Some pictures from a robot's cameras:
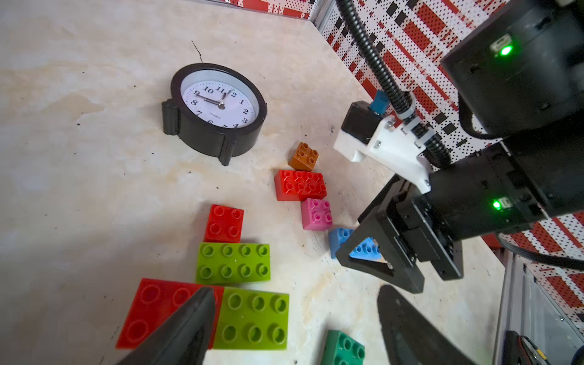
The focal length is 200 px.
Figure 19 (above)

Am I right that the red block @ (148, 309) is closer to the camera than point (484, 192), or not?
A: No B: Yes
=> B: Yes
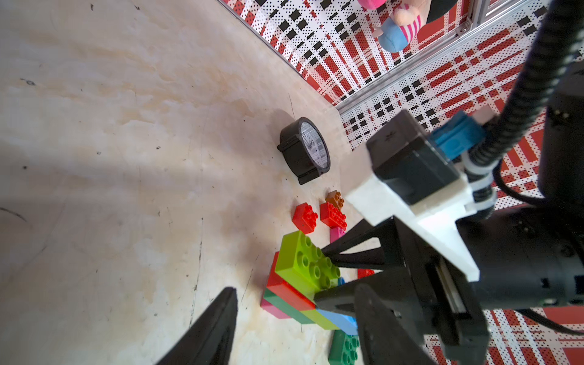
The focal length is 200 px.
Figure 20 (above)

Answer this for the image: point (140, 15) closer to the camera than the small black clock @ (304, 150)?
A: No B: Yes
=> B: Yes
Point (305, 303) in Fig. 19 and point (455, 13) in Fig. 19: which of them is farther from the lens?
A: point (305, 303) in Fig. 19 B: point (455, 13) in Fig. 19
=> B: point (455, 13) in Fig. 19
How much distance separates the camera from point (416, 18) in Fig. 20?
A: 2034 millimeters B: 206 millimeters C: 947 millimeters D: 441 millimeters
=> D: 441 millimeters
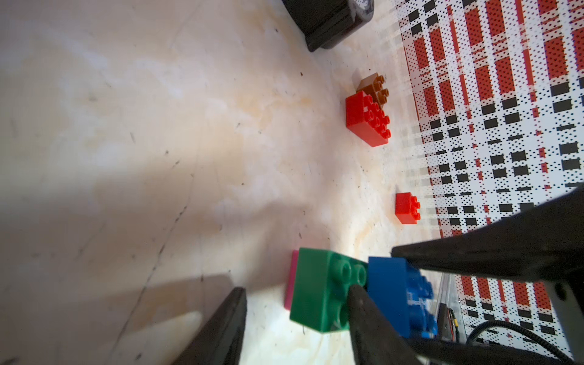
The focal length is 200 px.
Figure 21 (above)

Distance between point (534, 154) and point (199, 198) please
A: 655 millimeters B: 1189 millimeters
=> A: 655 millimeters
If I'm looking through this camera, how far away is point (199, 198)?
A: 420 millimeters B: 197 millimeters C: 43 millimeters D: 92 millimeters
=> D: 92 millimeters
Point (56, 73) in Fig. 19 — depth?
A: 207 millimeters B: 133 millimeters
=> A: 207 millimeters
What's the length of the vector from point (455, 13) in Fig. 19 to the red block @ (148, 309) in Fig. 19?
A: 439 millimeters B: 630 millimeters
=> B: 630 millimeters
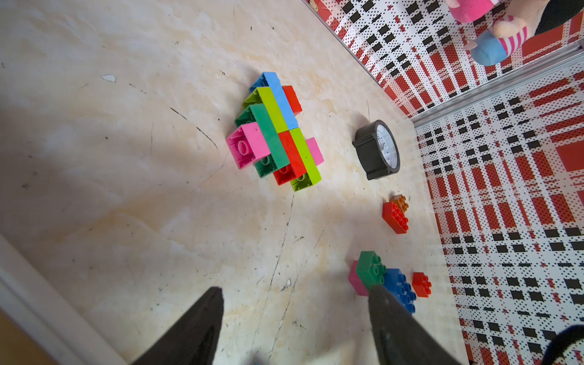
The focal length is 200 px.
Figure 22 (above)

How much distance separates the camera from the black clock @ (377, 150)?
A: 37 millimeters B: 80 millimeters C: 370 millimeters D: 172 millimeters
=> C: 370 millimeters
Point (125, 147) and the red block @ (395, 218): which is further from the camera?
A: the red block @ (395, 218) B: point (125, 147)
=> A: the red block @ (395, 218)
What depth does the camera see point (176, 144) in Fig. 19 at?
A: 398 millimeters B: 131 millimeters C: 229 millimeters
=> C: 229 millimeters
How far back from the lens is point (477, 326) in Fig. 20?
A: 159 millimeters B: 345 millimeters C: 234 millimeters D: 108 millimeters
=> D: 108 millimeters
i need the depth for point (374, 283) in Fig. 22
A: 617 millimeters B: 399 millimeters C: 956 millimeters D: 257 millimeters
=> D: 257 millimeters
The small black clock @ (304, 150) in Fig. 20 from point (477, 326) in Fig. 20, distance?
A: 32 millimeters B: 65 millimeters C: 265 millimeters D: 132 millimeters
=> C: 265 millimeters
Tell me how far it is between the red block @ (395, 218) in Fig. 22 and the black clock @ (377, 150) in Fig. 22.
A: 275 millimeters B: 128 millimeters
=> B: 128 millimeters
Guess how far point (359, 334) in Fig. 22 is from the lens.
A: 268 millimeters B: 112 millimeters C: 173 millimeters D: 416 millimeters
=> A: 268 millimeters
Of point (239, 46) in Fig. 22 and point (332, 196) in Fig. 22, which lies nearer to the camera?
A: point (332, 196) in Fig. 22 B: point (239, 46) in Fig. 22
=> B: point (239, 46) in Fig. 22
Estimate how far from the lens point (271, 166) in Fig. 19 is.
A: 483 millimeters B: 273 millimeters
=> B: 273 millimeters
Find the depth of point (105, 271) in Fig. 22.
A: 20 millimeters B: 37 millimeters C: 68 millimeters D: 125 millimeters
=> D: 125 millimeters
